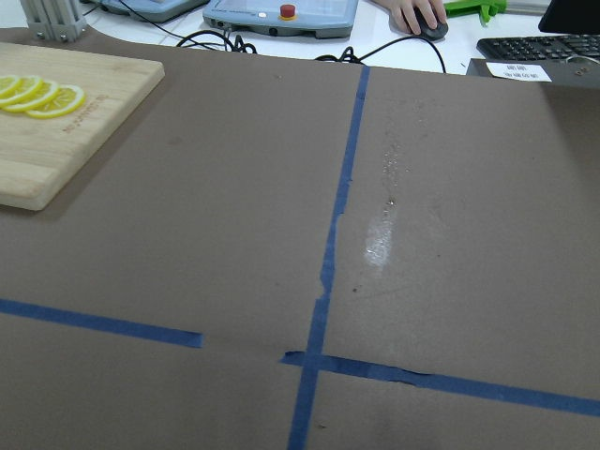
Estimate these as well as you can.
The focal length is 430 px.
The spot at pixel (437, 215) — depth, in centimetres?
Approximately 36.0 cm
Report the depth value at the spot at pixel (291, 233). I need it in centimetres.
Approximately 34.2 cm
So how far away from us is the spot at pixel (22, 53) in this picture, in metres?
Approximately 0.504 m
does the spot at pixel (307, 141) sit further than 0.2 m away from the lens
Yes
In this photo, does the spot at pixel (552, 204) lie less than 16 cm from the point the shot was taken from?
No
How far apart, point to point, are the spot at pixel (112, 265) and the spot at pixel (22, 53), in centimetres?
Approximately 35.0 cm
